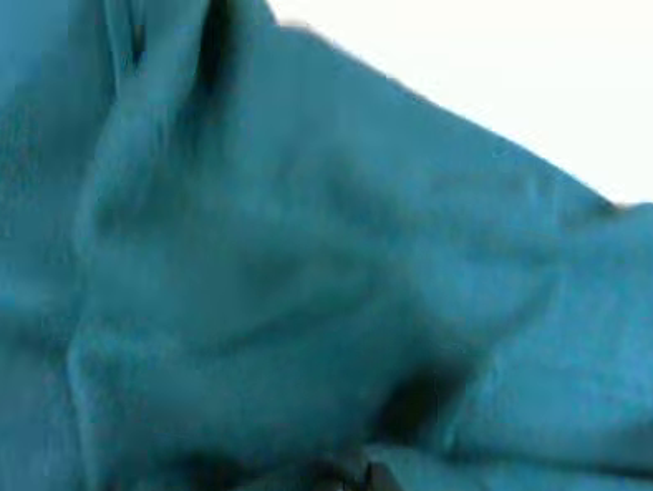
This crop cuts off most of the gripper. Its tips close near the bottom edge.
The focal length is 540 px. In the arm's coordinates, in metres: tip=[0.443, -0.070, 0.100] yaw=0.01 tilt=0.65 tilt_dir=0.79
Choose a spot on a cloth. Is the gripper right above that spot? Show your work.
Cloth: pixel (206, 272)
Spot straight below the gripper: (206, 385)
Offset right in the picture: about -0.001 m
Offset up in the picture: about 0.041 m
Picture right, in the arm's axes = (cos(yaw), sin(yaw)) = (cos(0.01), sin(0.01)) = (1.000, 0.010)
Picture up, in the arm's axes = (-sin(yaw), cos(yaw)) = (-0.010, 1.000)
Move = offset right * picture right + offset up * picture up = -0.001 * (1.000, 0.010) + 0.041 * (-0.010, 1.000) = (-0.001, 0.041) m
New position = tip + move = (0.443, -0.070) + (-0.001, 0.041) = (0.442, -0.029) m
Distance to move = sqrt((-0.001)^2 + 0.041^2) = 0.041 m
Lined up (within 0.02 m)? 0.041 >= 0.02, so no
